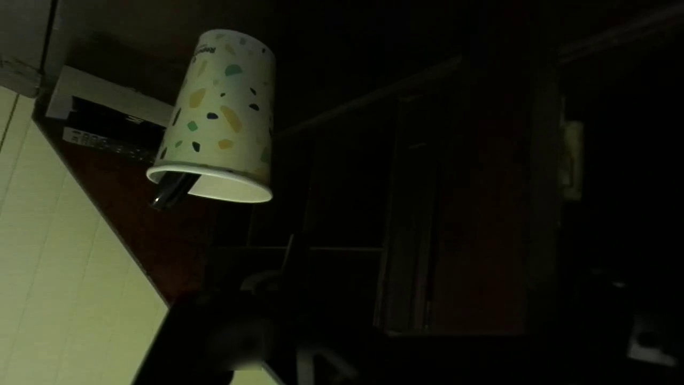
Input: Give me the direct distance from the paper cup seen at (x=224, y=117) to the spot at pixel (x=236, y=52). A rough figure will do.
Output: around 5 cm
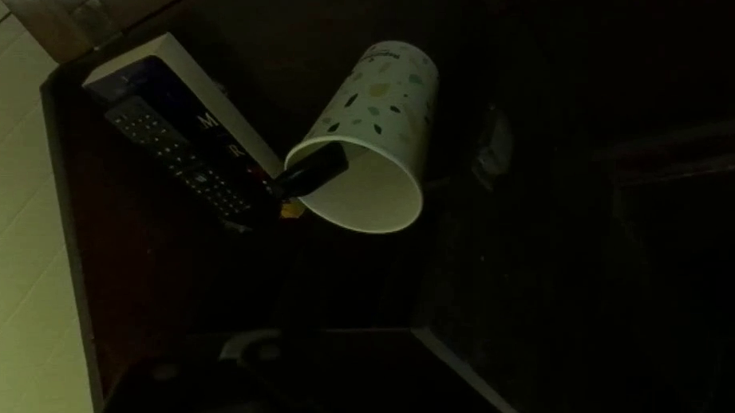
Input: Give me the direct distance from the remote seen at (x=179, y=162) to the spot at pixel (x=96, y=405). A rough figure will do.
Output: around 23 cm
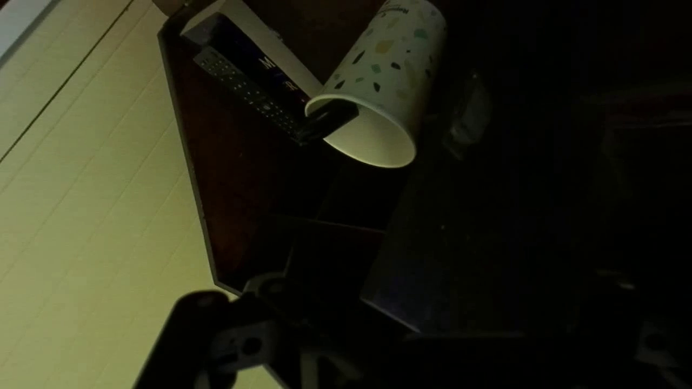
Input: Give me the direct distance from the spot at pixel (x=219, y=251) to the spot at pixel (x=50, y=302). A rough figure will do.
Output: around 49 cm
